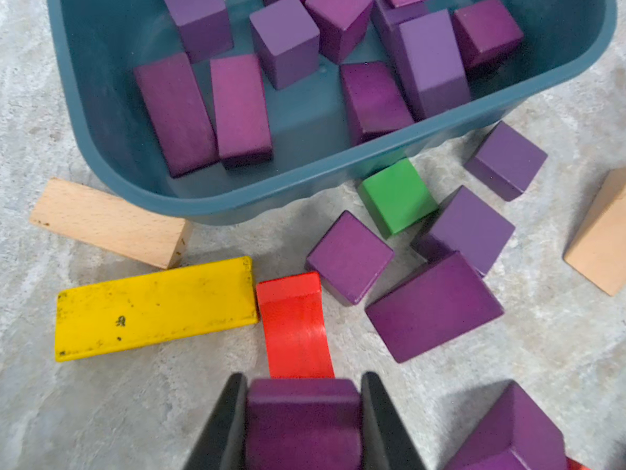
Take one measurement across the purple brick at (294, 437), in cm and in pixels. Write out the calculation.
True span ≈ 2.5 cm
Endpoints: (245, 437), (362, 437)
Apparent span = 362 - 245 = 117 px
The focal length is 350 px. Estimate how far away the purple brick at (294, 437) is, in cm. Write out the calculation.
Depth = focal length × true span / apparent span = 350 × 2.5 / 117 = 7.5 cm
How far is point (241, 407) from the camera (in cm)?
8.2
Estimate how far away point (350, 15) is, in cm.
19.6
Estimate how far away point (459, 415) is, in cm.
16.4
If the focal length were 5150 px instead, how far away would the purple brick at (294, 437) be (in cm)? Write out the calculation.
Depth = focal length × true span / apparent span = 5150 × 2.5 / 117 = 110.0 cm
